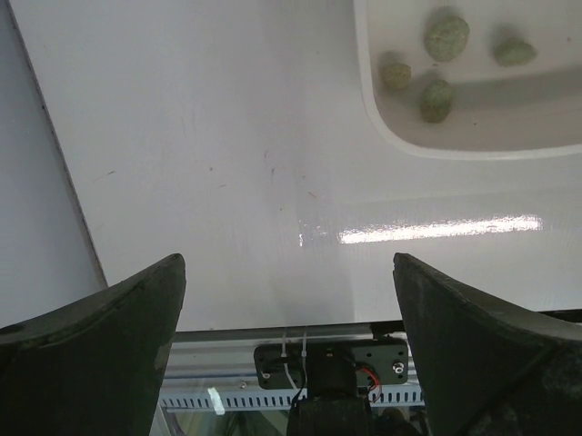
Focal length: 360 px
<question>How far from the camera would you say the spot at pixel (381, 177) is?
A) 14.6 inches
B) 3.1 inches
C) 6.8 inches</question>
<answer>A</answer>
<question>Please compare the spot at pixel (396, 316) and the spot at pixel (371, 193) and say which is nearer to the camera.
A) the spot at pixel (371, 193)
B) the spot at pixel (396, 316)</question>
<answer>A</answer>
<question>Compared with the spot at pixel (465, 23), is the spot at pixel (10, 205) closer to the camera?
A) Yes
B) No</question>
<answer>B</answer>
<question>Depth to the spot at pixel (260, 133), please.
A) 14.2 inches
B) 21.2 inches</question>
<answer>A</answer>
